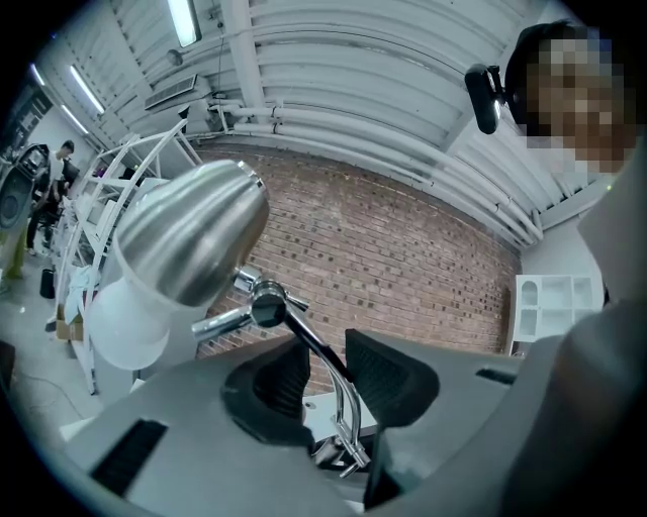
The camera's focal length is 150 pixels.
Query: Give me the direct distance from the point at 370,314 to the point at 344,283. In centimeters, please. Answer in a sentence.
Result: Measured point to point, the point at 370,314 and the point at 344,283 are 29.8 cm apart.
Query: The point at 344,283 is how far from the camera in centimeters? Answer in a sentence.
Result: From the lens, the point at 344,283 is about 108.1 cm away.
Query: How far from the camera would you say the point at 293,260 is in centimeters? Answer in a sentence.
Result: Relative to the camera, the point at 293,260 sits at a depth of 110.5 cm.
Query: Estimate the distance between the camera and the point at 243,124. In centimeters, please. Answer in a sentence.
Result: The camera is separated from the point at 243,124 by 115.5 cm.
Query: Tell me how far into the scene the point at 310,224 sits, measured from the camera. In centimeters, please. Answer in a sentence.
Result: The range from the camera to the point at 310,224 is 118.8 cm.
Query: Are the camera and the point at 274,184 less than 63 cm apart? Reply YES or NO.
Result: NO
